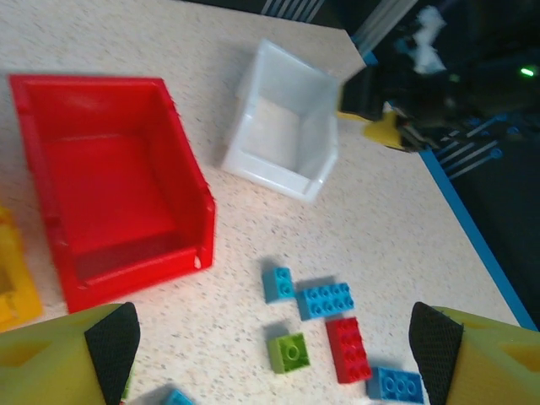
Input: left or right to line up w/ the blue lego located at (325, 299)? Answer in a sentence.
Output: I'd say right.
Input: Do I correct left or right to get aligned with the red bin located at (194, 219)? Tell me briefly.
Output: Left.
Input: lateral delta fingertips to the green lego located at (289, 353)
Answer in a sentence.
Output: My estimate is 0.6 inches to the right.
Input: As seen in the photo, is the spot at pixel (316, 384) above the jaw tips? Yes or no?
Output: No.
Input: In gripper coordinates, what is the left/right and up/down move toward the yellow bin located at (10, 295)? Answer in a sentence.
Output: It's 6.8 inches to the left and 3.1 inches down in the gripper's frame.
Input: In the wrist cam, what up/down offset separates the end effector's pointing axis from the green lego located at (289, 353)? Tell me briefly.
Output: About 8.1 inches down.
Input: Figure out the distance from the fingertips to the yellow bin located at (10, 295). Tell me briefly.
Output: Roughly 8.2 inches.
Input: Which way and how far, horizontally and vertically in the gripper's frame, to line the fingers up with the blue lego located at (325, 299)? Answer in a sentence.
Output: The in-plane displacement from the gripper axis to the blue lego located at (325, 299) amounts to 2.2 inches to the right and 7.4 inches down.
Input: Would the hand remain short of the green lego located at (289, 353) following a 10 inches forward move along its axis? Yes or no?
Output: no
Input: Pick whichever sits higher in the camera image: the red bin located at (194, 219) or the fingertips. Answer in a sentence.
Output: In the camera image, the red bin located at (194, 219) appears higher than the fingertips.
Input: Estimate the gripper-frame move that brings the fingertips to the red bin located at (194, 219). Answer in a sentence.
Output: In gripper coordinates, the offset from the fingertips to the red bin located at (194, 219) is 2.9 inches to the left, 3.0 inches down and 7.4 inches forward.
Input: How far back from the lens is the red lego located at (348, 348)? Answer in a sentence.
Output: I'd say 13.8 inches.
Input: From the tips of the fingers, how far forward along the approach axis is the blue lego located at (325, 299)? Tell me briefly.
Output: Estimated 8.2 inches.
